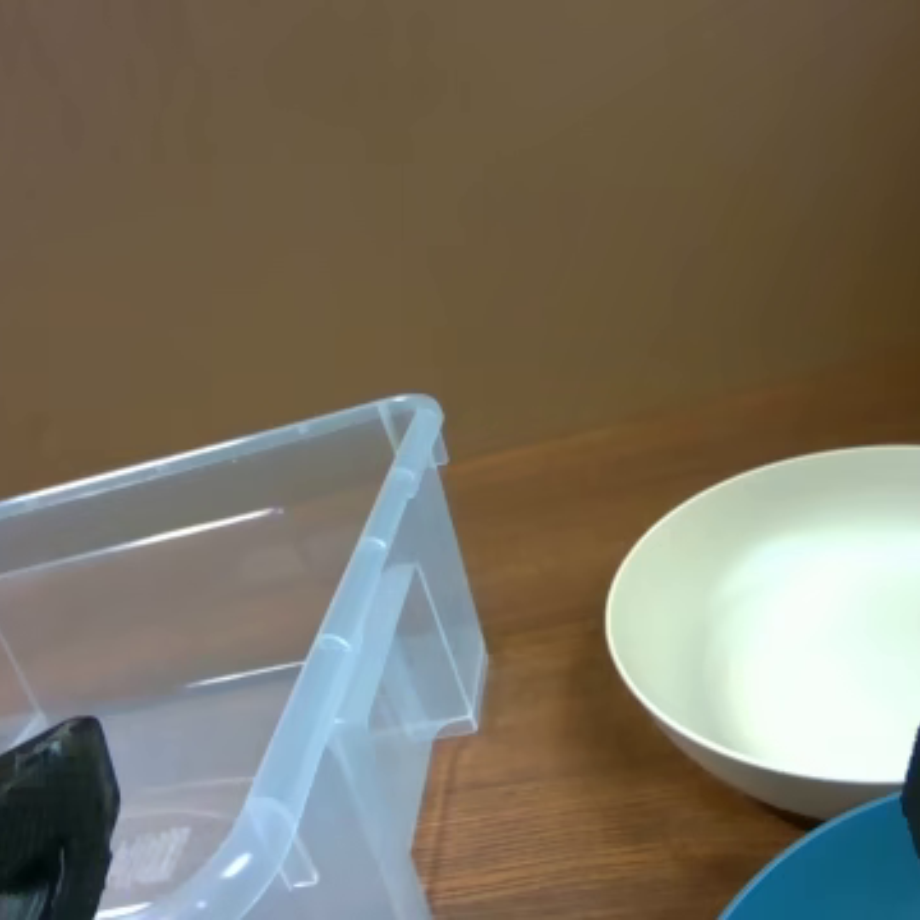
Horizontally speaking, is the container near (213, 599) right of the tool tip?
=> No
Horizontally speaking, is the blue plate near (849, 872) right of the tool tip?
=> Yes
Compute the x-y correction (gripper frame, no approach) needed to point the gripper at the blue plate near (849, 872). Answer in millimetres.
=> The gripper should go 88 millimetres right and 129 millimetres down.
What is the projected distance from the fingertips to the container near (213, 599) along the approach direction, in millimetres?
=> The container near (213, 599): 294 millimetres.
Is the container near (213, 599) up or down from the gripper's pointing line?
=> For pointing at the container near (213, 599), the required vertical shift in the gripper's own frame is down.
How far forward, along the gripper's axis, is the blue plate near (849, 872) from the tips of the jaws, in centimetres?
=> That'd be 8.9 centimetres.
